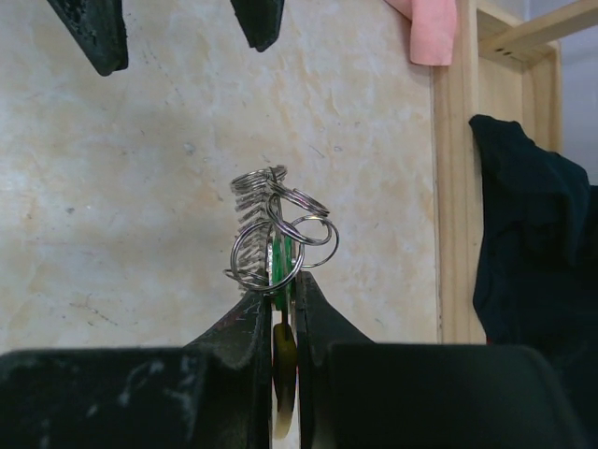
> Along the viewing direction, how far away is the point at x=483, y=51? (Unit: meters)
0.474 meters
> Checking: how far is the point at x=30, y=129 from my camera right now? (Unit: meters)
0.218 meters
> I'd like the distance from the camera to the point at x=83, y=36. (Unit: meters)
0.096 meters
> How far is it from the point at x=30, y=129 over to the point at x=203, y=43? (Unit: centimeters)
13.4 centimeters
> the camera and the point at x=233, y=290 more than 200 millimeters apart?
yes
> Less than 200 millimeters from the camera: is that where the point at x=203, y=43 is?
no
